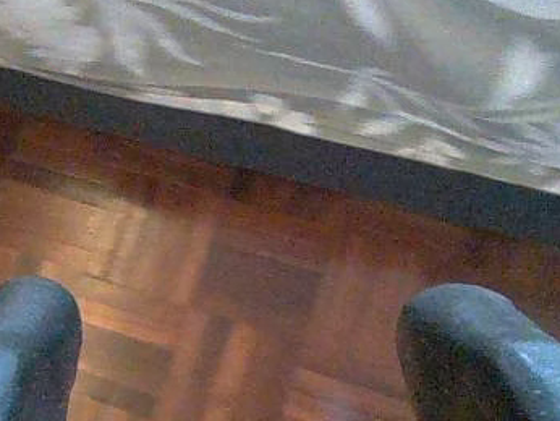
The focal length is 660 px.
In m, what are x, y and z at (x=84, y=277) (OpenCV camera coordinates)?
(-0.223, 0.076, 0.715)

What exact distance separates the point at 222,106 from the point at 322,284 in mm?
259

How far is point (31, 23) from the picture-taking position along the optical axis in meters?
0.47

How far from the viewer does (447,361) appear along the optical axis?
0.09 m

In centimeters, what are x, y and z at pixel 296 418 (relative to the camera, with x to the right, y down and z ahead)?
(1.7, 21.7, 66.8)

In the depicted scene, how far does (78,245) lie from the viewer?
2.377ft

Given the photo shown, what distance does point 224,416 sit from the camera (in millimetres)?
668

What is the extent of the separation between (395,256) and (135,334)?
0.965 feet

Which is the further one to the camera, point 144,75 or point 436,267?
point 436,267

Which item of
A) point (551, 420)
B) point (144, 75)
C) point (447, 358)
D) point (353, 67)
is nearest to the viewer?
point (551, 420)

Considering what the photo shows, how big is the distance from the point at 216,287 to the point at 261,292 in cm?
5.0

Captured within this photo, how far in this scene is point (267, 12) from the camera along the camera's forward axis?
0.40m

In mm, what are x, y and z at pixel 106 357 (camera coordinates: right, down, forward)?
(-192, 161, 686)

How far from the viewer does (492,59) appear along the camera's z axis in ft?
1.24

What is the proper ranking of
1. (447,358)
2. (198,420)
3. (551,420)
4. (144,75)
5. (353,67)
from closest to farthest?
(551,420) < (447,358) < (353,67) < (144,75) < (198,420)

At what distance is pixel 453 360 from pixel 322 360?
2.005 feet

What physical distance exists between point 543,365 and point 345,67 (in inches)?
14.25

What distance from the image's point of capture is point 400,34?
378 millimetres

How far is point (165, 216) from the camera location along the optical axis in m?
0.73

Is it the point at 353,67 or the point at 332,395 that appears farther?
the point at 332,395

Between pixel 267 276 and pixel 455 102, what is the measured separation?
0.34 meters

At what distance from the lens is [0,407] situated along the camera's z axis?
61 mm
